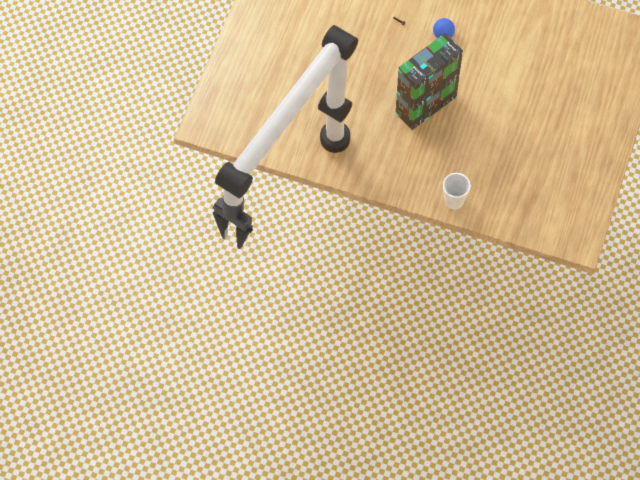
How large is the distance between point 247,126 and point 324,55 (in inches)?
19.42

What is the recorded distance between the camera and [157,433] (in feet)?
15.255

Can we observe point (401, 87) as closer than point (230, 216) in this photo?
No

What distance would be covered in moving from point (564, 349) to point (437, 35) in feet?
3.782

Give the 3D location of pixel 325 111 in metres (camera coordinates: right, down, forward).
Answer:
(0.013, -0.302, 3.816)

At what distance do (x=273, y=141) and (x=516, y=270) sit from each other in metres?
1.531

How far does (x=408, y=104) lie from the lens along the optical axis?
390.5 centimetres

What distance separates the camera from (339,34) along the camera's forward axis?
11.730ft

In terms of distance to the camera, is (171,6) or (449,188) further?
(171,6)

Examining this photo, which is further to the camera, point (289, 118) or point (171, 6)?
point (171, 6)

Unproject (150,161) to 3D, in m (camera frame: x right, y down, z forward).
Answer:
(-0.524, -0.243, 5.011)

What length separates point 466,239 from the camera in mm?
4891

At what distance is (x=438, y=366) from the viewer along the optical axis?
15.502 ft

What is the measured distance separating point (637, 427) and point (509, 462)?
0.385 m

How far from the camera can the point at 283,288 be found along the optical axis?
4.831 meters

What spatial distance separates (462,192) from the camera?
3897 millimetres

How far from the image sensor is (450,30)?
405.6 cm

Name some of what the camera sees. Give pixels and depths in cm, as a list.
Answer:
- ball (443,27): 405.2 cm
